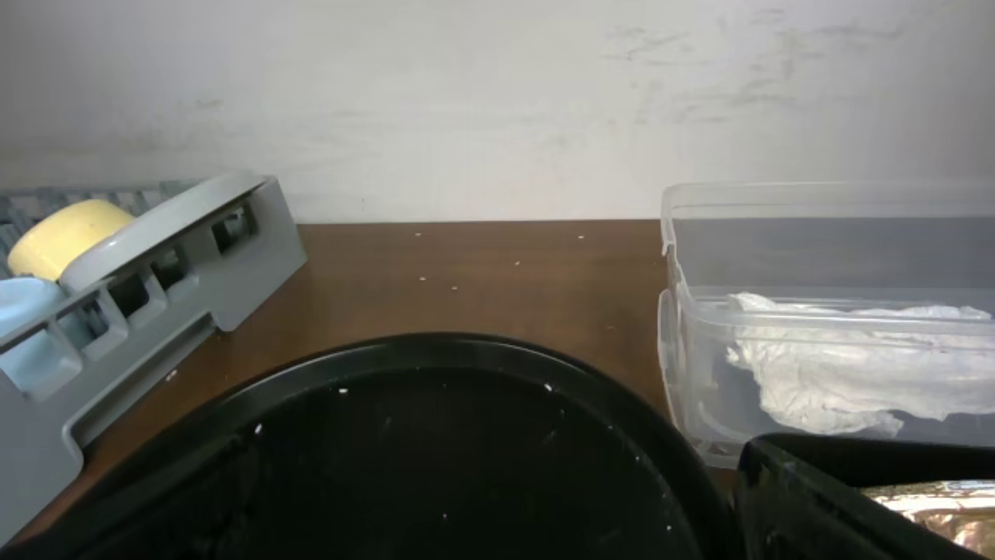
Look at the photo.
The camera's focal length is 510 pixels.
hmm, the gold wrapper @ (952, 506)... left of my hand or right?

Right

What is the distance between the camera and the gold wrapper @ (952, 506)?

225 millimetres

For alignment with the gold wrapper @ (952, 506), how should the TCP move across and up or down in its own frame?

Right: 205 millimetres, down: 115 millimetres

